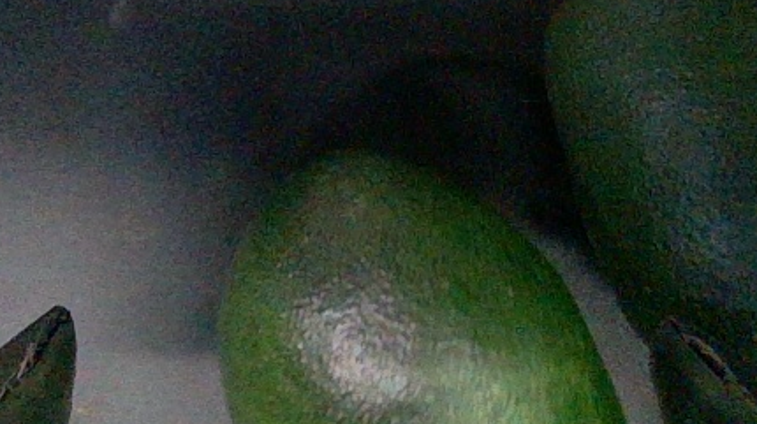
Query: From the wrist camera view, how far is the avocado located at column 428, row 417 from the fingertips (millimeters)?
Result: 17 mm
